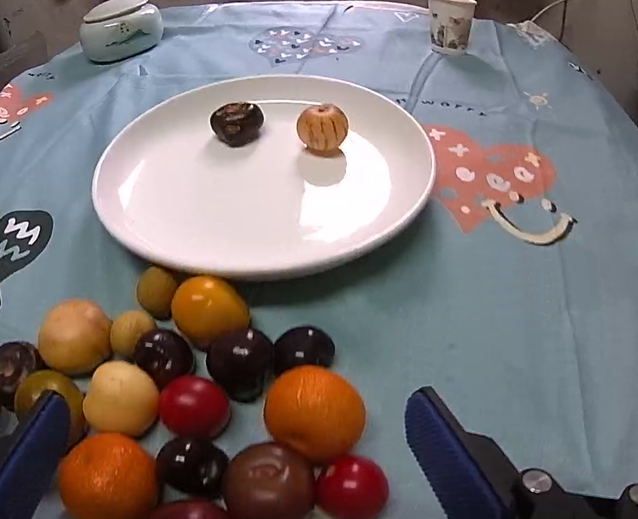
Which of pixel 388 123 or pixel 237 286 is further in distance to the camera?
pixel 388 123

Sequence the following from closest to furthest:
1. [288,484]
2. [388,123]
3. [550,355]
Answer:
[288,484] < [550,355] < [388,123]

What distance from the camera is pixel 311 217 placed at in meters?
0.291

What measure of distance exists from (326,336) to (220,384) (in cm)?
5.7

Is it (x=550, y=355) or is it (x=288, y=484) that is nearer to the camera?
(x=288, y=484)

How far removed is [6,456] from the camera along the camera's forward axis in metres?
0.064

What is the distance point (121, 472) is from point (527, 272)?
26.3 centimetres

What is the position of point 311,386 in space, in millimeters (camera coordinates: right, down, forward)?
(-2, 52, 170)

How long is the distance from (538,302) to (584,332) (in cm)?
3.8

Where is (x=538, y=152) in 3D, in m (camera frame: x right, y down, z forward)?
(0.211, -0.099, 0.357)

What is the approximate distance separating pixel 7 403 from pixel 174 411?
10.5 centimetres

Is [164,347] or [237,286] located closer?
[164,347]

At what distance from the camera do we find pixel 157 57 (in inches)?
21.18

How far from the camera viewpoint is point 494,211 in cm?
30.6

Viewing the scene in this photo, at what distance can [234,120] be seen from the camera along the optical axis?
1.121ft

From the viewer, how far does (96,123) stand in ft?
1.329

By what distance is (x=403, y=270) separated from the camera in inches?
10.45

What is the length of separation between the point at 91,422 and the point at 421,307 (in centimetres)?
18.9

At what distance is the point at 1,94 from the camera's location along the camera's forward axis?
454 mm

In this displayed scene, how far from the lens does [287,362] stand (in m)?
0.201

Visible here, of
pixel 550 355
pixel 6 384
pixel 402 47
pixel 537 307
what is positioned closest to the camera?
pixel 6 384

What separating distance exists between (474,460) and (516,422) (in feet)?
0.452

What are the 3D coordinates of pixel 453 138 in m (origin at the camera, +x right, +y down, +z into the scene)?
(0.127, -0.111, 0.372)
